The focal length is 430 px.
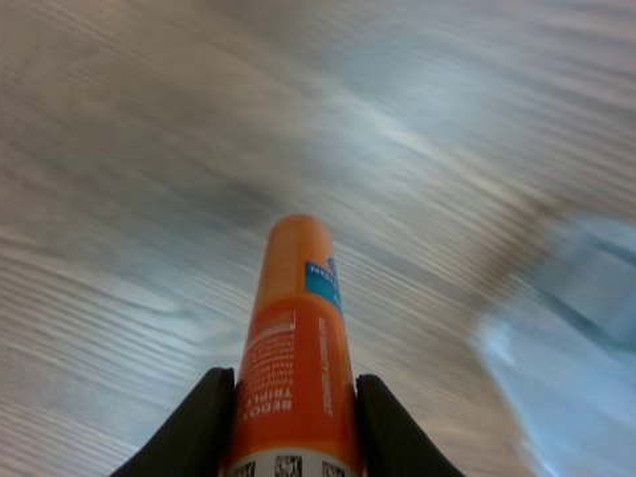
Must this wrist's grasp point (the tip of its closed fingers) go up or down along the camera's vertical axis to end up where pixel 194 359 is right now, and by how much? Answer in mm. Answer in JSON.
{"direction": "down", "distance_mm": 47}

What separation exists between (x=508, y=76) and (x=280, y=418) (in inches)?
9.06

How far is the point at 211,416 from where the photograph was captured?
72mm

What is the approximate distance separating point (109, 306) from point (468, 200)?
231 millimetres

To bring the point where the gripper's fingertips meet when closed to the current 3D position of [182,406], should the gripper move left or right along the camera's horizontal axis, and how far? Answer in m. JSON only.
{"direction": "left", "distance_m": 0.017}

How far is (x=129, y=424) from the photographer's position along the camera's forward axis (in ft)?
0.972

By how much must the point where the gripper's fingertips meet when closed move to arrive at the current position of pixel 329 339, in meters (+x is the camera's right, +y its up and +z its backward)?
(0.009, 0.011, -0.002)

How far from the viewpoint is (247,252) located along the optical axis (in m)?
0.261

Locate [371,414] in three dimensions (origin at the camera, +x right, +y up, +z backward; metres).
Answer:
(0.009, -0.030, -0.075)

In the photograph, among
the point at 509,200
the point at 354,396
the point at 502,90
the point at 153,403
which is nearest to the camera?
the point at 354,396

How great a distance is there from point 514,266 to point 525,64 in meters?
0.119

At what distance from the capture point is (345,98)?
9.29 inches

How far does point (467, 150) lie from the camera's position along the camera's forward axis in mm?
250

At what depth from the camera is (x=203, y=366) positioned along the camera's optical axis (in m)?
0.284

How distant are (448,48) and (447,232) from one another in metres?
0.103

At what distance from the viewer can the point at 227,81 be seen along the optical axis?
228 millimetres

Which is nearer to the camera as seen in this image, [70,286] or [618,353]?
[70,286]

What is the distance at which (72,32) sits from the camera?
0.705 ft

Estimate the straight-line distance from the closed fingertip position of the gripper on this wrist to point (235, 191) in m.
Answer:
0.170

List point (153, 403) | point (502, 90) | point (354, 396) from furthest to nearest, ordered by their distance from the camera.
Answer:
point (153, 403) > point (502, 90) > point (354, 396)

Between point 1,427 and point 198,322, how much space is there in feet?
0.556

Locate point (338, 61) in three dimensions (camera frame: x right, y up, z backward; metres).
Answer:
(0.011, 0.094, -0.230)

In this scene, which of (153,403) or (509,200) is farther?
(153,403)

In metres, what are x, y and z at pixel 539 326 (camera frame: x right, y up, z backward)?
(0.146, -0.058, -0.292)

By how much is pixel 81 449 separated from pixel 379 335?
23.2 centimetres

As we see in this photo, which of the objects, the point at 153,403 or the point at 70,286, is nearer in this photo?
the point at 70,286

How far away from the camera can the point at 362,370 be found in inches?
11.57
